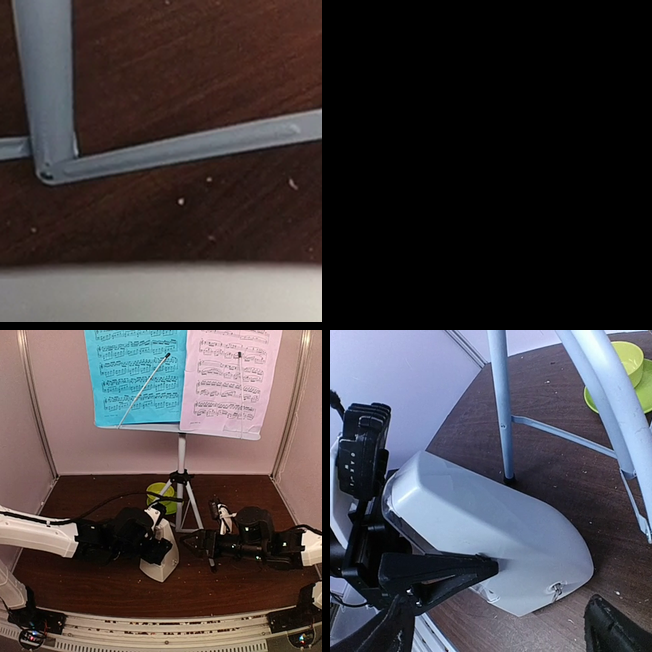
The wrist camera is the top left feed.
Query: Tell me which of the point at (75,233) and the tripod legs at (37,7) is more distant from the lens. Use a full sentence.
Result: Comparing the tripod legs at (37,7) and the point at (75,233), the more distant object is the point at (75,233).
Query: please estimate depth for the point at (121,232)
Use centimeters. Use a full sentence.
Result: In camera coordinates, the point at (121,232) has a depth of 25.8 centimeters.
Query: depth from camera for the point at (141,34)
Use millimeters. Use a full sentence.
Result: The depth of the point at (141,34) is 339 millimeters.
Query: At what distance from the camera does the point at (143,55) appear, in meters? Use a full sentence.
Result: In camera coordinates, the point at (143,55) has a depth of 0.327 meters.
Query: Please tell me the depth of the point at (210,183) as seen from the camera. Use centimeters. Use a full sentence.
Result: Relative to the camera, the point at (210,183) sits at a depth of 28.1 centimeters.
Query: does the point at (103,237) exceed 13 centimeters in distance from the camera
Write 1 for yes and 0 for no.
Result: 1
